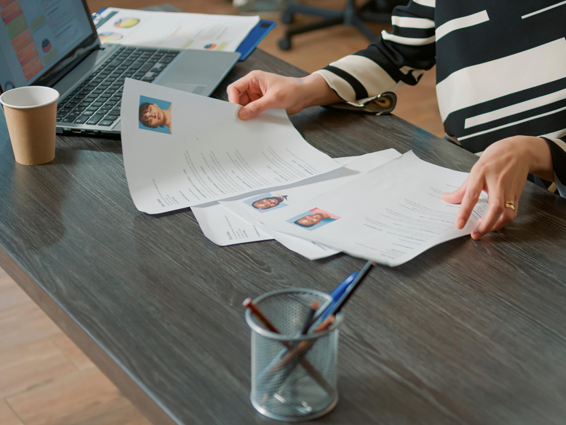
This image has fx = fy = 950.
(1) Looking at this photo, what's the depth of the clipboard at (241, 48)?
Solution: The clipboard at (241, 48) sits about 136.5 centimetres away.
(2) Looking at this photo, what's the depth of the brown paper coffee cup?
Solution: The brown paper coffee cup sits about 101.8 centimetres away.
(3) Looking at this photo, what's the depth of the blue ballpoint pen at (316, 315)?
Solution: The blue ballpoint pen at (316, 315) sits about 74.7 centimetres away.
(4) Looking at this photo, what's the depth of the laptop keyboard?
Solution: The laptop keyboard sits about 119.3 centimetres away.
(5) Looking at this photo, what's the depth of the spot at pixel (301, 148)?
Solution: The spot at pixel (301, 148) sits about 109.0 centimetres away.
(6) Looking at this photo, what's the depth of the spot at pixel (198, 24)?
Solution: The spot at pixel (198, 24) sits about 143.9 centimetres away.
